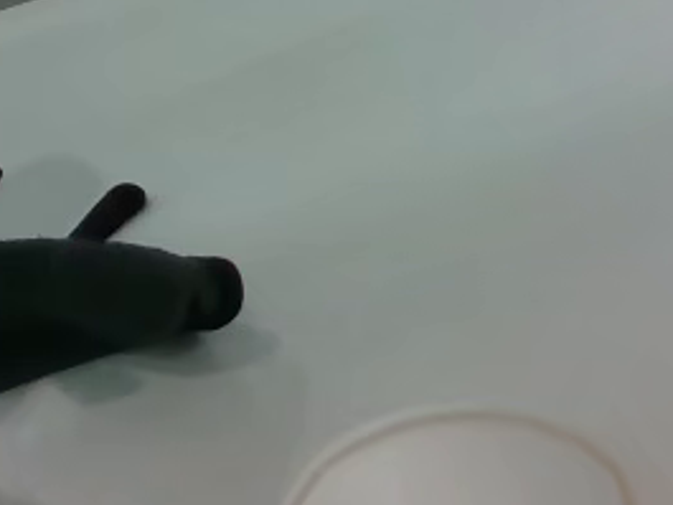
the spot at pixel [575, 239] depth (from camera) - 0.486 m
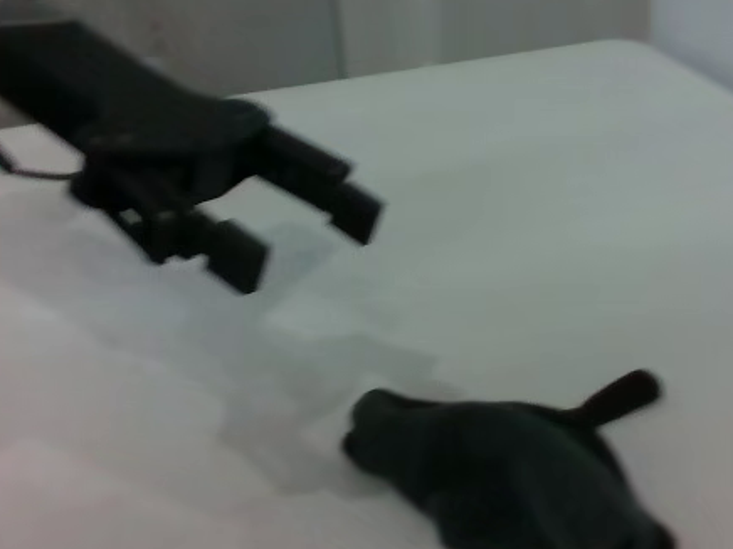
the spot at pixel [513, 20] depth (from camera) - 1.031 m
